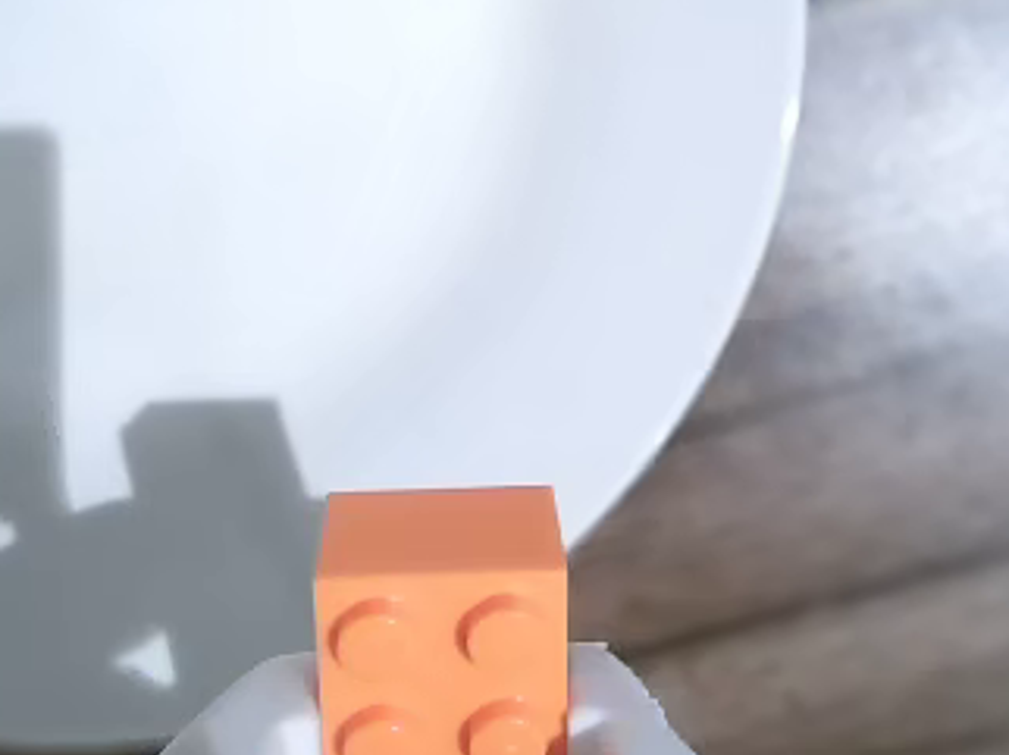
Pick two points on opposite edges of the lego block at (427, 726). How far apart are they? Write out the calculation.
Actual size: about 1.9 cm
Edge pixels: (324, 726), (565, 726)
Apparent size = 565 - 324 = 241 px
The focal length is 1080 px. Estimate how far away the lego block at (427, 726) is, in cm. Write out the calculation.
Depth = focal length * actual size / apparent size = 1080 * 1.9 / 241 = 8.5 cm
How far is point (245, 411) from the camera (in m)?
0.154
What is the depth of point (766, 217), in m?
0.139
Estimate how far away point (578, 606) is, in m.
0.162
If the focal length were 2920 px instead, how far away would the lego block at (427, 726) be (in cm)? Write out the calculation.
Depth = focal length * actual size / apparent size = 2920 * 1.9 / 241 = 23.0 cm
